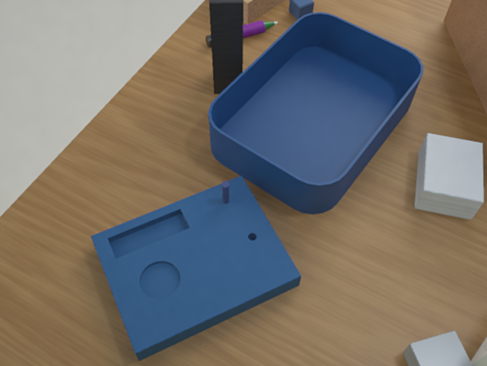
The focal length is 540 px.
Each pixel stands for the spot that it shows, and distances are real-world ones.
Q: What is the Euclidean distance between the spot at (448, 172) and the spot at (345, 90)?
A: 15 cm.
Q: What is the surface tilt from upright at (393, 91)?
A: 90°.
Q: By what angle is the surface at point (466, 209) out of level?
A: 90°.
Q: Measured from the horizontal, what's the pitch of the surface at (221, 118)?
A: 90°.
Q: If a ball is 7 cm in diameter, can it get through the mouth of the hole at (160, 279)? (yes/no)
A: No.
